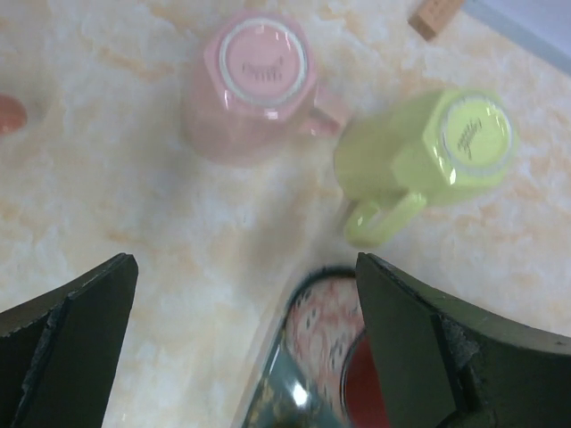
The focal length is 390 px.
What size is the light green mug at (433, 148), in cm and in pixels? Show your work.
Real span: about 12.5 cm
Edges: (344, 194), (504, 113)
Span in the image = sqrt((504 - 344)^2 + (194 - 113)^2) = 179 px
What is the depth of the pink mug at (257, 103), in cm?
21.8
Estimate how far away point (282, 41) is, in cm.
20.5
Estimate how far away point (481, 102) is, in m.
0.223
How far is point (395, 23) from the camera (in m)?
0.336
